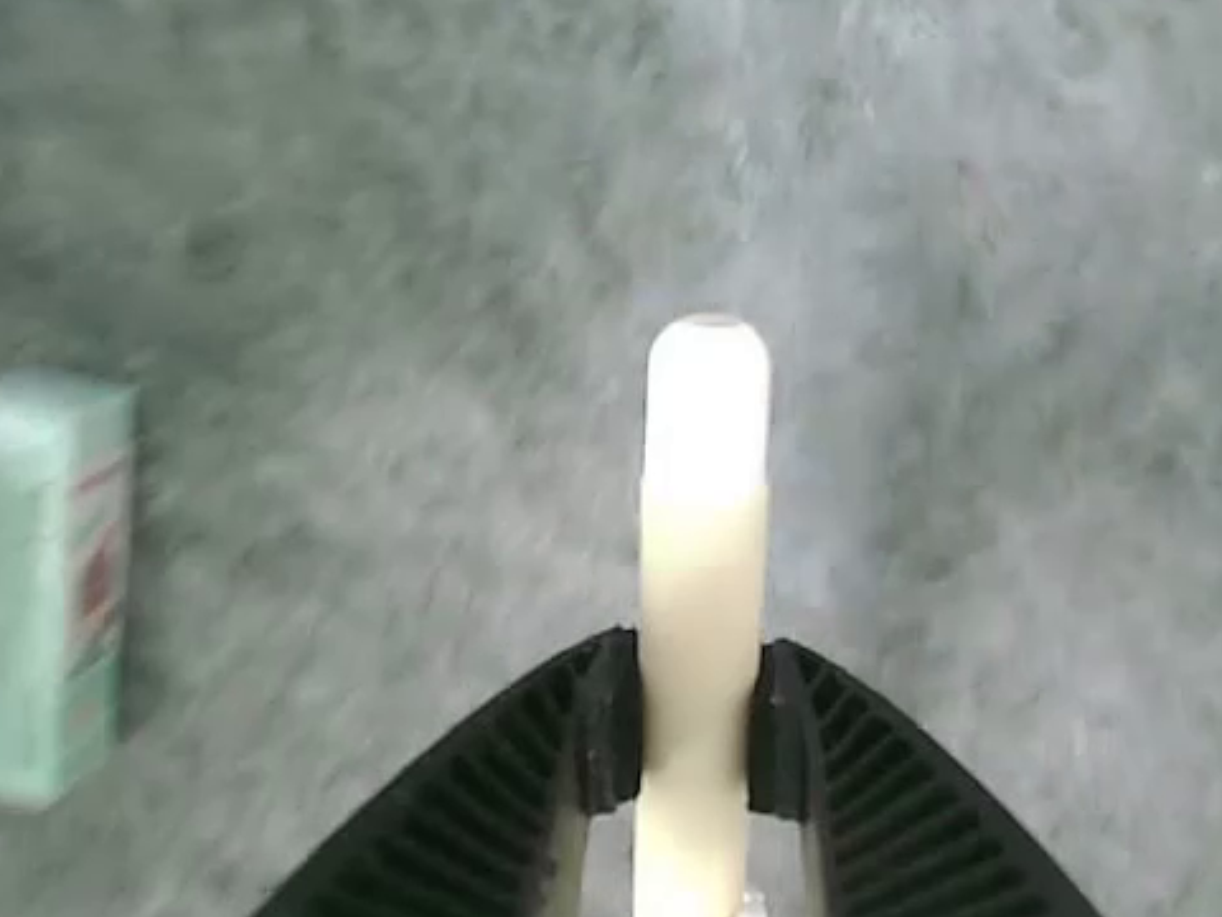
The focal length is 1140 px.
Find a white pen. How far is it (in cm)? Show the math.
Position in the image: (707, 524)
Endpoints: (643, 704), (747, 705)
Span in the image = √((747 - 643)² + (705 - 704)²) = 104 px
Physical span ≈ 1.1 cm
Distance from the camera = focal length · physical span / span in the image = 1140 · 1.1 / 104 = 12.1 cm
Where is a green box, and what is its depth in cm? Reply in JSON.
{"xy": [41, 585], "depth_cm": 15.3}
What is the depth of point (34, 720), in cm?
15.9
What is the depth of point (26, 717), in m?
0.159
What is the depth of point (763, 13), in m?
0.147
